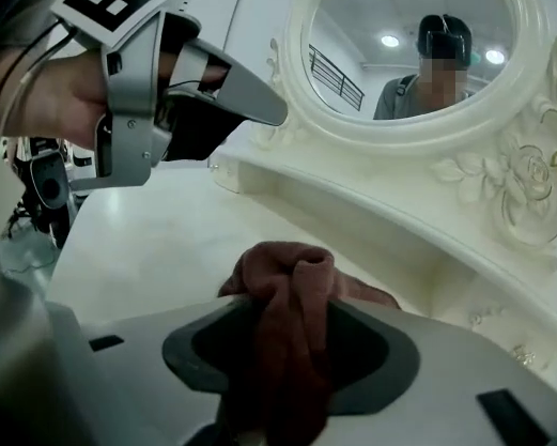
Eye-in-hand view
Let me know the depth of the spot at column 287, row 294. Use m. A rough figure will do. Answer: I'd estimate 0.10 metres.
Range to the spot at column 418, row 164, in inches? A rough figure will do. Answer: The camera is 6 inches from the spot at column 418, row 164.
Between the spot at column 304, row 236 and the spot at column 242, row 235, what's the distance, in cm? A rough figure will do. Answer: They're about 8 centimetres apart.
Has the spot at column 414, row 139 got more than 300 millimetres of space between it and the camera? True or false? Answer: false
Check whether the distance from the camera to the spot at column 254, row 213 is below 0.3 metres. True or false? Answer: true
